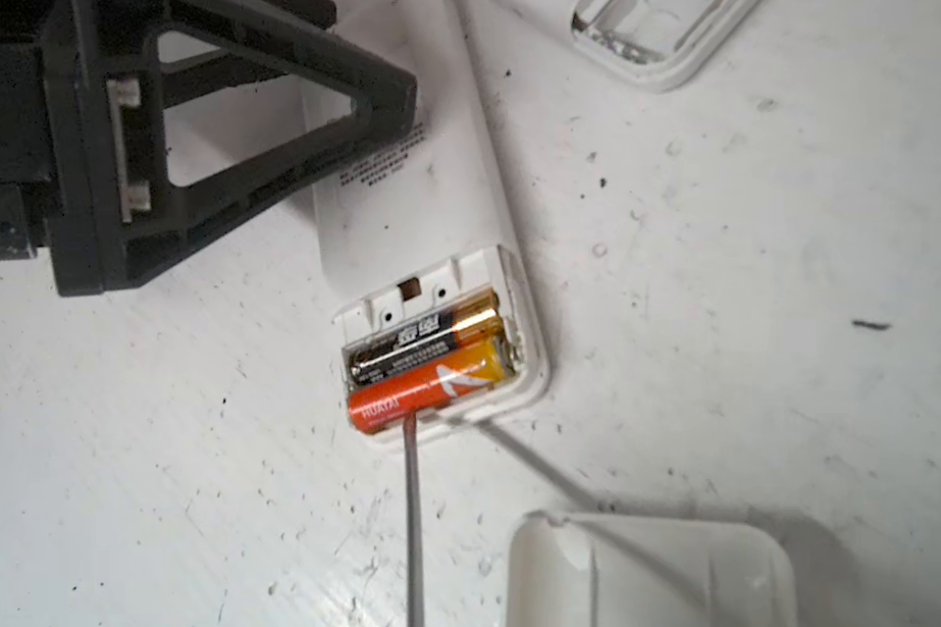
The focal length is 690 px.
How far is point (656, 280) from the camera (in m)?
0.158
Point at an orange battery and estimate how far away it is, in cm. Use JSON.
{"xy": [474, 365], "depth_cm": 15.8}
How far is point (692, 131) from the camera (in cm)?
16.5
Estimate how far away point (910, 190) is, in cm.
13.8
